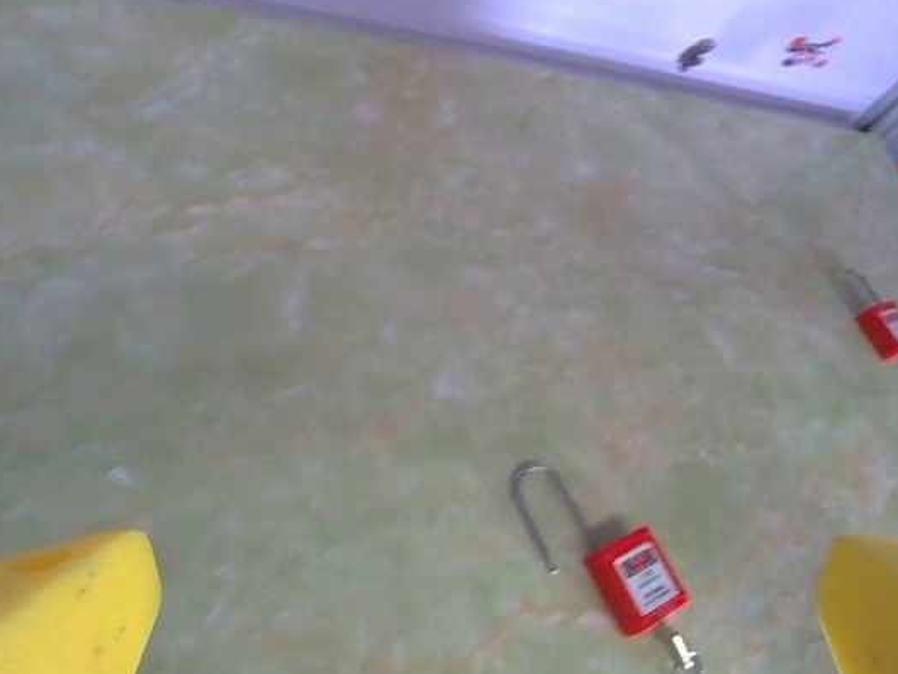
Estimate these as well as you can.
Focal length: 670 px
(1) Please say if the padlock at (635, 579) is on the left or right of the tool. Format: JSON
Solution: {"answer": "right"}
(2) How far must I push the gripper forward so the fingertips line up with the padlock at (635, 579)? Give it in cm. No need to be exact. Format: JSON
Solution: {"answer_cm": 17}
